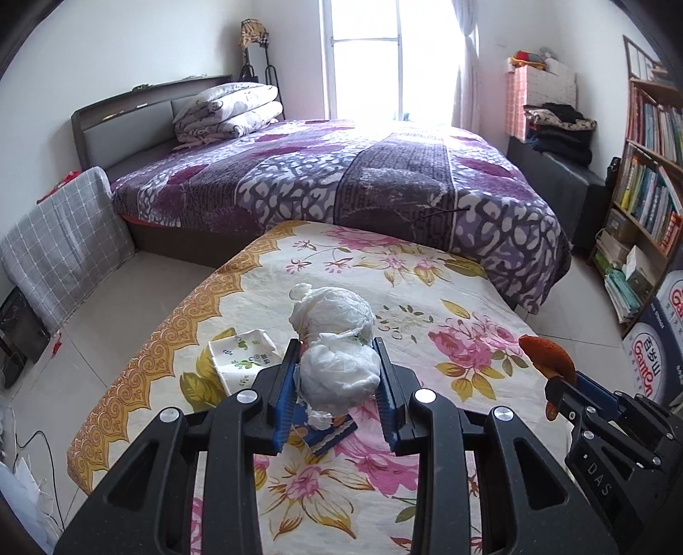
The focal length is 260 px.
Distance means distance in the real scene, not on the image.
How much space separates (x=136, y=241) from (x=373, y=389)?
4.663 ft

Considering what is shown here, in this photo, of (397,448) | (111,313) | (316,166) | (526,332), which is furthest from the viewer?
(111,313)

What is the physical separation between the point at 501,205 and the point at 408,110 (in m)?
2.233

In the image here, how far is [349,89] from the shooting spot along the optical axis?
6.898 feet

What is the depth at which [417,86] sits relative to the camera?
187.4cm

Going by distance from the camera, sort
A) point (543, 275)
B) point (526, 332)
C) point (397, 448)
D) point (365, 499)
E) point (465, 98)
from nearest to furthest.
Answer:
point (397, 448)
point (365, 499)
point (526, 332)
point (543, 275)
point (465, 98)

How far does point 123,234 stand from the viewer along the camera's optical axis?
0.964 m

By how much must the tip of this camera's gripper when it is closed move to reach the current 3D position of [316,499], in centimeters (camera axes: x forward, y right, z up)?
(6.2, -2.0, -17.6)

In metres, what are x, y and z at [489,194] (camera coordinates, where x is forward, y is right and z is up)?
(0.494, 0.342, 0.198)

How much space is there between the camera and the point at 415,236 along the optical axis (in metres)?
0.541

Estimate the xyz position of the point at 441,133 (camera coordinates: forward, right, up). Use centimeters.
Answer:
(115.5, 55.7, 79.1)

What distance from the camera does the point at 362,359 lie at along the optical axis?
0.096 meters

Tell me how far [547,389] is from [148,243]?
137.7cm

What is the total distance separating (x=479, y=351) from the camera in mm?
309

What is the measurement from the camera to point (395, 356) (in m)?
0.320

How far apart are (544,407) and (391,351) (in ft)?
0.759

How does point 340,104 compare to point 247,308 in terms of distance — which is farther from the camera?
point 340,104

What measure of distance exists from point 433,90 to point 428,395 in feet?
8.815

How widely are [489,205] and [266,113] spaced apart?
1720 mm

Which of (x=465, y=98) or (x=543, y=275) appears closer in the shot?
(x=543, y=275)

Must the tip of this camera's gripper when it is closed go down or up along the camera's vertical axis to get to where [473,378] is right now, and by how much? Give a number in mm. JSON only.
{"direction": "down", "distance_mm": 85}

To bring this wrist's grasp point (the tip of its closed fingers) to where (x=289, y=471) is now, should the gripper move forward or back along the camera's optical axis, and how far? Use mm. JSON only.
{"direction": "forward", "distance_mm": 85}

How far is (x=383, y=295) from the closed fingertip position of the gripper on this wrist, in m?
0.273

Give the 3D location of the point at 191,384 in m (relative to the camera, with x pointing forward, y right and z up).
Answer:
(0.291, -0.190, -0.133)

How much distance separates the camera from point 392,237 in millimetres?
535

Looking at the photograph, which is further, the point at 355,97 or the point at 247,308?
the point at 355,97

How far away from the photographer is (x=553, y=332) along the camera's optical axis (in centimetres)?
61.2
